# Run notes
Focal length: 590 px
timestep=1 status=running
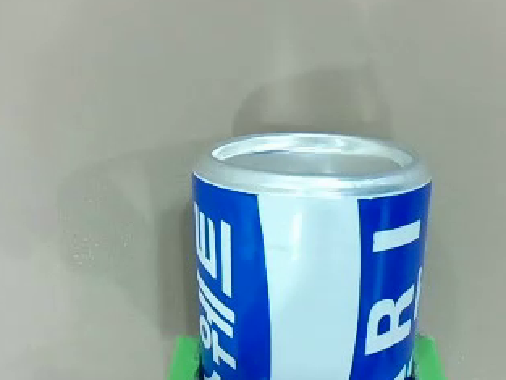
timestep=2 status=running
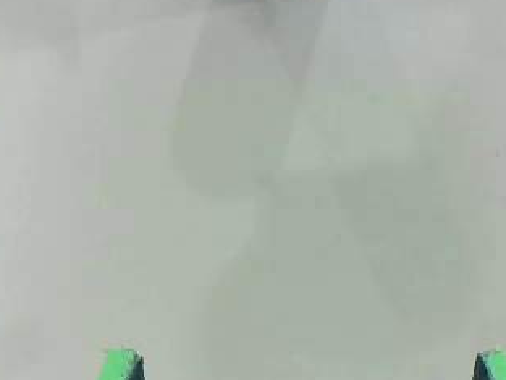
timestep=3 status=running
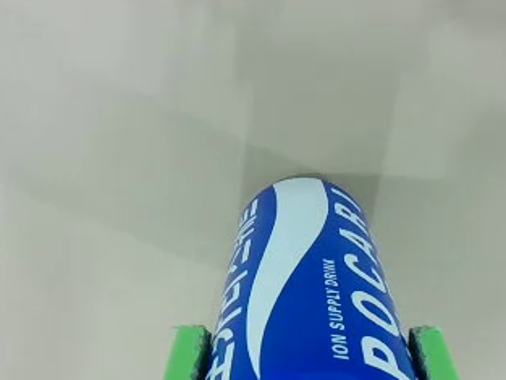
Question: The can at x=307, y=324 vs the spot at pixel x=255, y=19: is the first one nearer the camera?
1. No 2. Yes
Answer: 2. Yes

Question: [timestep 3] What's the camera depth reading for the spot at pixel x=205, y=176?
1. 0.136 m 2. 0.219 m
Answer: 2. 0.219 m

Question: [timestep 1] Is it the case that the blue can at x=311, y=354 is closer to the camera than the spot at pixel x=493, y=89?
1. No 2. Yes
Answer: 2. Yes

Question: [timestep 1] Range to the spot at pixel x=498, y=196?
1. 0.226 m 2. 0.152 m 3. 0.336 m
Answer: 2. 0.152 m

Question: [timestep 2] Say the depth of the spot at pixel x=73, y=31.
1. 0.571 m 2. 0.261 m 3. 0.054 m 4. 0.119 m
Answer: 2. 0.261 m

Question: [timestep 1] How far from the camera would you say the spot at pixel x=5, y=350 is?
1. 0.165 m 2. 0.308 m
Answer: 1. 0.165 m

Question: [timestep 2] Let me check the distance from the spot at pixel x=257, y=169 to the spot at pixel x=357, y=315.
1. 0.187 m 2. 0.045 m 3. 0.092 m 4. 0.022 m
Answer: 3. 0.092 m

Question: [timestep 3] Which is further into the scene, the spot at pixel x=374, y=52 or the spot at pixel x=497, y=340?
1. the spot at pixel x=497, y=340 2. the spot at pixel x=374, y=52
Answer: 1. the spot at pixel x=497, y=340

